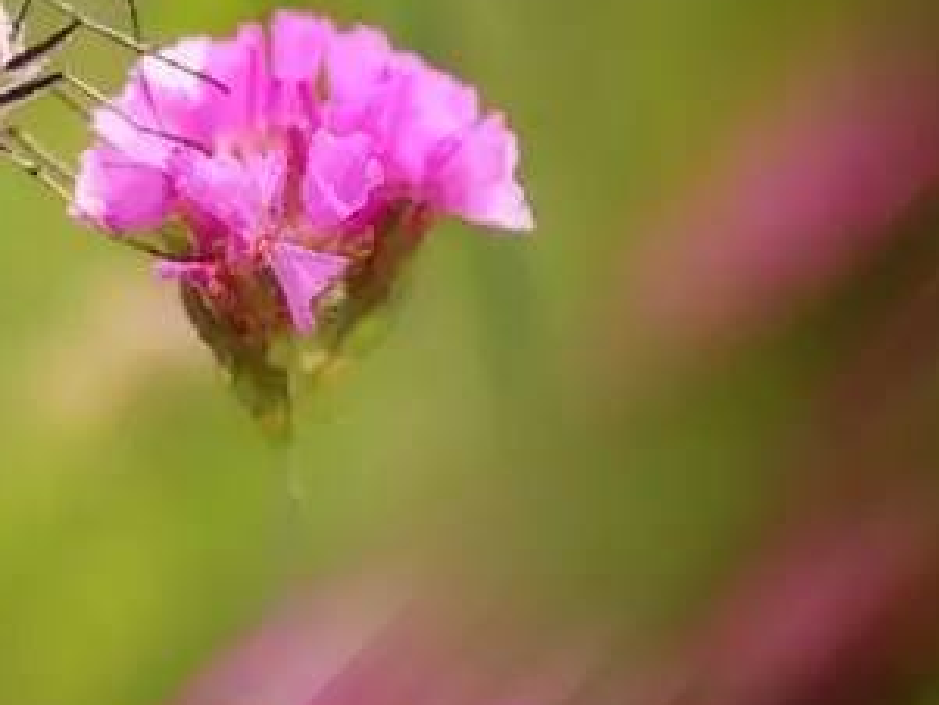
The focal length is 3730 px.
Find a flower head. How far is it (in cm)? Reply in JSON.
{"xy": [291, 179], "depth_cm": 19.8}
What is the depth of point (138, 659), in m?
0.21
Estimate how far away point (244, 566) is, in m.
0.21
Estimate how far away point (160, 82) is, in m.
0.20
